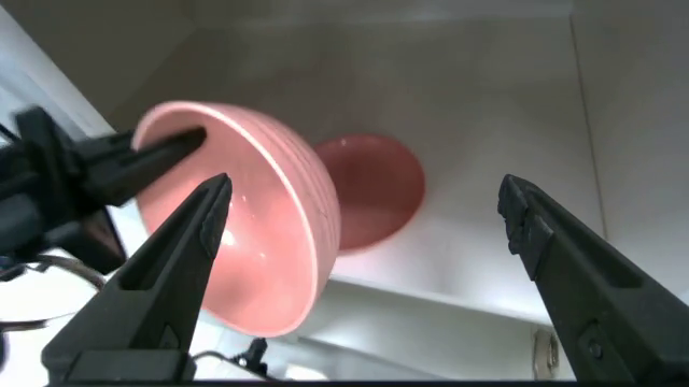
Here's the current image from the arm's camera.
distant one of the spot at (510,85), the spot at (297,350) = The spot at (297,350).
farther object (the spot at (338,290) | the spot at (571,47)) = The spot at (338,290).
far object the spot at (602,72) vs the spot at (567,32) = The spot at (567,32).
